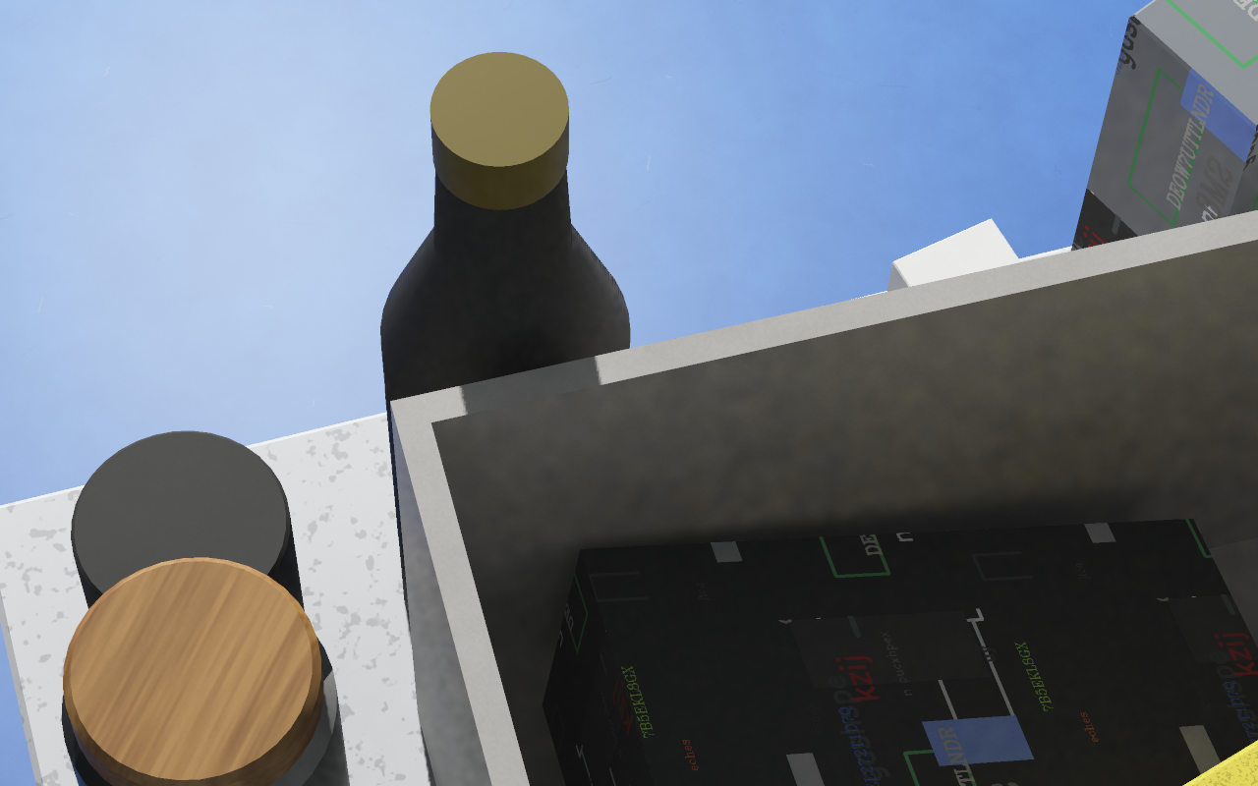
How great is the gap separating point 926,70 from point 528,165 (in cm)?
131.7

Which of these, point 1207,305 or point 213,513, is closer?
point 1207,305

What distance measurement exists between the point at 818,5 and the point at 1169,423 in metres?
1.204

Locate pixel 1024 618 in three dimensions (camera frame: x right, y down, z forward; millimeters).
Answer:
(98, 56, 829)

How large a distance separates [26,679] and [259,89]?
1120 mm

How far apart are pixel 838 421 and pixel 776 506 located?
0.040 metres

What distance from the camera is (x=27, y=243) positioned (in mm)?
1934

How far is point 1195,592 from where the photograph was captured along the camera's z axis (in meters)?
0.847

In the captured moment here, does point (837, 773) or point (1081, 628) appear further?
point (1081, 628)

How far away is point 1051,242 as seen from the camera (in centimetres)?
194.7

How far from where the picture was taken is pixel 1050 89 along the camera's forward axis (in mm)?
2001

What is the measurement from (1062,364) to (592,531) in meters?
0.121

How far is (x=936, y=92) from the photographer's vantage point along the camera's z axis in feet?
6.558

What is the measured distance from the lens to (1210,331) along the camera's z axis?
812 millimetres

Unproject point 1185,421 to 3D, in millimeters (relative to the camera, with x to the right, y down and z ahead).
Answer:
(142, 7, 852)

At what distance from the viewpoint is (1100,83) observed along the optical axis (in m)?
2.005

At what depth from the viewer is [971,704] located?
2.635ft

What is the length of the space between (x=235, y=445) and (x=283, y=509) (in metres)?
0.023

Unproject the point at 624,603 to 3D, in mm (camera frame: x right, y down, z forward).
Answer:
(-1, 51, 807)

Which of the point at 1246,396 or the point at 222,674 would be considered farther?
the point at 1246,396

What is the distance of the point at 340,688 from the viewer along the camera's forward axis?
903mm
